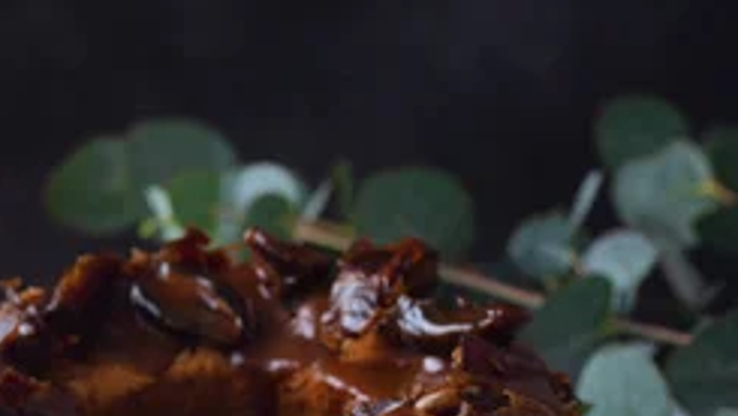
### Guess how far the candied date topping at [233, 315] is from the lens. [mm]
973 mm

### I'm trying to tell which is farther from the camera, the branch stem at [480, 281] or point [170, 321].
The branch stem at [480, 281]

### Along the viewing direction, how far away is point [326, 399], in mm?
963 mm

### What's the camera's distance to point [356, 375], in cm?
95.8 cm

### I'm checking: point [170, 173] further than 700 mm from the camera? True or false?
True

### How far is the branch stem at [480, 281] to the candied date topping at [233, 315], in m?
0.233 m

